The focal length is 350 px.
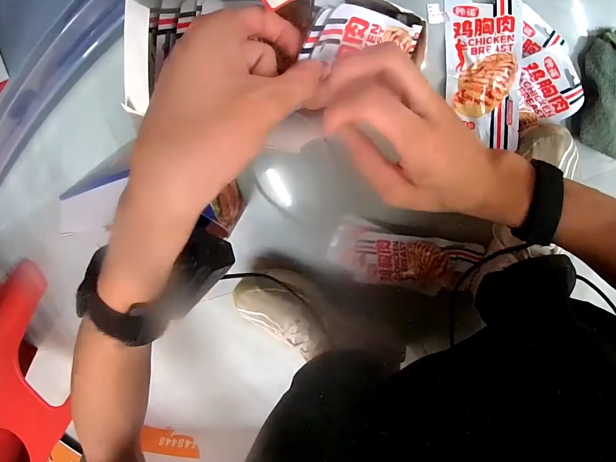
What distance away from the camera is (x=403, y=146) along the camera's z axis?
182 mm

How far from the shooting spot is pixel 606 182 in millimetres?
337

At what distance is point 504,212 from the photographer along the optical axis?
217 millimetres

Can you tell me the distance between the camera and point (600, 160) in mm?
331

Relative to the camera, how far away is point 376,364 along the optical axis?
0.445 metres

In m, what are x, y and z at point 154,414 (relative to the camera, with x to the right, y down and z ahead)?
(-0.488, 0.542, 0.889)

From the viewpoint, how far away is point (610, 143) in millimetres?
273

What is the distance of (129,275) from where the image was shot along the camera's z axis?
156 millimetres

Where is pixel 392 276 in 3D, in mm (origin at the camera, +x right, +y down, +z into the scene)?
(111, 59, 449)

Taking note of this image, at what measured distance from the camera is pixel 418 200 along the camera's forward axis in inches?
8.50

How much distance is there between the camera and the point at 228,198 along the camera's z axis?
1.297 ft
